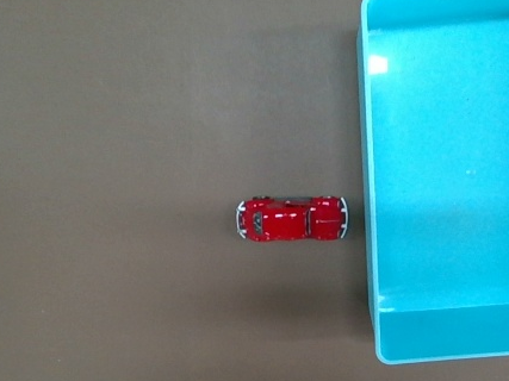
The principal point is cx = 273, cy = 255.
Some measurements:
Input: What is the position of the toy expressed in the camera frame? Axes: x forward, y right, z down. Answer in inches.
Output: (18.1, 0.8, -1.4)
